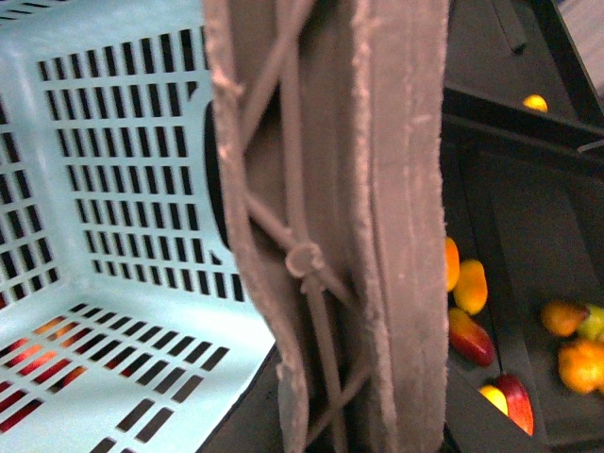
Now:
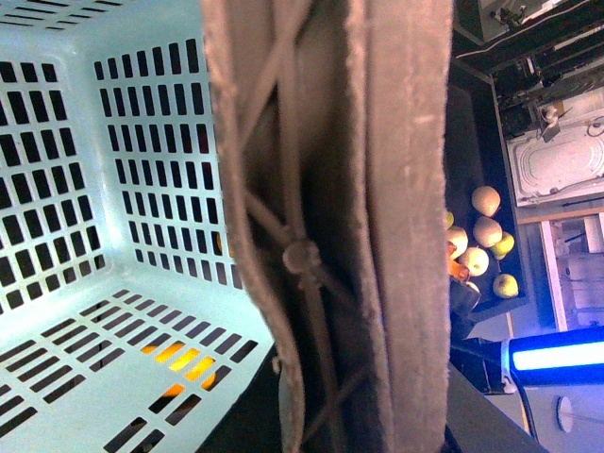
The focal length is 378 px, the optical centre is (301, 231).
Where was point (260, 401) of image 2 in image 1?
on the gripper
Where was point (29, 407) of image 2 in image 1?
out of view
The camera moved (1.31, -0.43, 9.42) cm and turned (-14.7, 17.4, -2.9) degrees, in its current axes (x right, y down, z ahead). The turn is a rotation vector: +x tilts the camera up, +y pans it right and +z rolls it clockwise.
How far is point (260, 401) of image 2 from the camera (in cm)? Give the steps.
Match in image 1: it moves with the camera, so can't triangulate
Depth: about 7.8 cm
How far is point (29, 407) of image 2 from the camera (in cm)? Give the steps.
Match in image 1: out of view, so can't triangulate
Depth: about 22.8 cm
